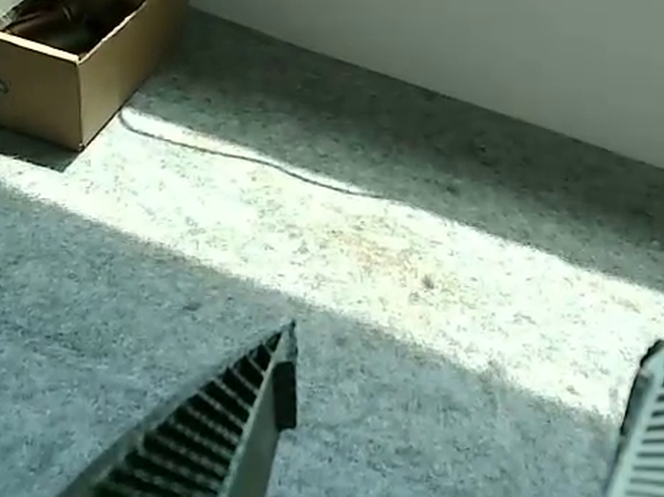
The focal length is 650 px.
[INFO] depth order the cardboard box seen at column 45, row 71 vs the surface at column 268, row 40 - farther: surface at column 268, row 40
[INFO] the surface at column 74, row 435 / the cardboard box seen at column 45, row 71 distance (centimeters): 16.7
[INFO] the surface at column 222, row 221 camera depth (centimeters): 30.9
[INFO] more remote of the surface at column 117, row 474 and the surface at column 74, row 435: surface at column 74, row 435
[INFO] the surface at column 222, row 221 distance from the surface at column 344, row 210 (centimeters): 6.5
